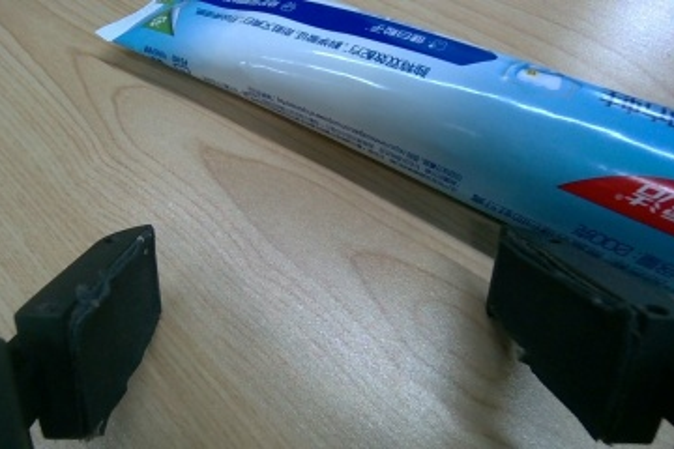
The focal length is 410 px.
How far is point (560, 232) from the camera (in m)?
0.092
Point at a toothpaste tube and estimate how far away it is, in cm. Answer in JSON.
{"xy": [555, 152], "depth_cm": 8.9}
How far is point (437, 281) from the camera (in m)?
0.106
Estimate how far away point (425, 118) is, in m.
0.100
